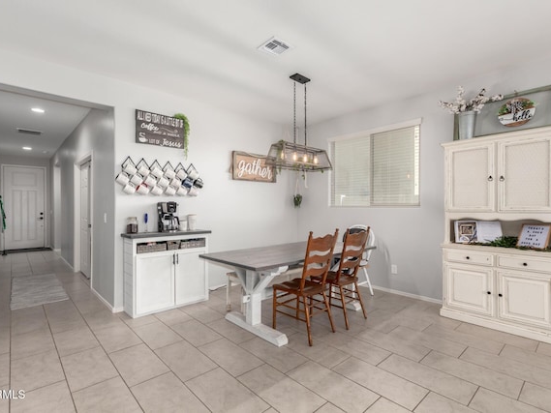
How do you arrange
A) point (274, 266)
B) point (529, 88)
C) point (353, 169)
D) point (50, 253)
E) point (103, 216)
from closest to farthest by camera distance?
point (274, 266) → point (529, 88) → point (103, 216) → point (353, 169) → point (50, 253)

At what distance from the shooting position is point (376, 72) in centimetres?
335

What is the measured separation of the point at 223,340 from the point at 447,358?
1867mm

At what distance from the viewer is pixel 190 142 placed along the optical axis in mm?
4127

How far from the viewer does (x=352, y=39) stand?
2683 millimetres

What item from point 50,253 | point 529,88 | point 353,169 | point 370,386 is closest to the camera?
point 370,386

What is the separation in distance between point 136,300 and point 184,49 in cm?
260

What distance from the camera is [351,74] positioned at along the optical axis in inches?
134

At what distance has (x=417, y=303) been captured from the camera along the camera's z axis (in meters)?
3.91

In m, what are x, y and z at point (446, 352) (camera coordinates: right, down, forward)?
(1.42, 1.21, 2.62)

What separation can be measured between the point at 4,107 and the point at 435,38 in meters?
5.38

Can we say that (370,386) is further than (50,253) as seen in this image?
No

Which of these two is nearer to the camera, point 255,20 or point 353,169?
point 255,20

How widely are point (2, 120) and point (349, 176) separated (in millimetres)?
5599

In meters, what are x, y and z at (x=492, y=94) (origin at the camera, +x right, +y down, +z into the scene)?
(2.36, -1.22, 3.46)

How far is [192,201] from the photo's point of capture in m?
4.20

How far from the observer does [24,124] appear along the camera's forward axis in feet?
16.6

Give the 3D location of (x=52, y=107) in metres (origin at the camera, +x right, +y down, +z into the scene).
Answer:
(-3.09, -1.37, 4.22)

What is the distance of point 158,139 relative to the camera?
3.75 metres

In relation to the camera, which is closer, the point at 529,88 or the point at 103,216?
the point at 529,88

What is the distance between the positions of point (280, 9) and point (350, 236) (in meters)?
2.04

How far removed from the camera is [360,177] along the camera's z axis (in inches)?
188

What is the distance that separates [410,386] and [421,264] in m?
2.19
